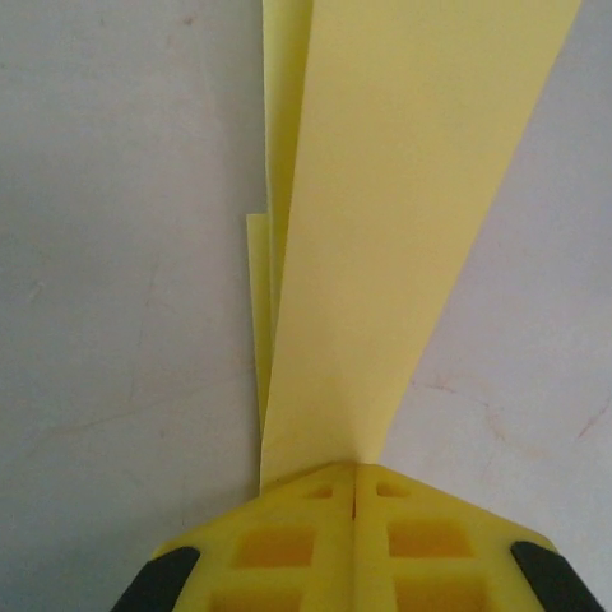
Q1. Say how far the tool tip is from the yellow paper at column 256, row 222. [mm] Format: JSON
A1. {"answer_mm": 53}

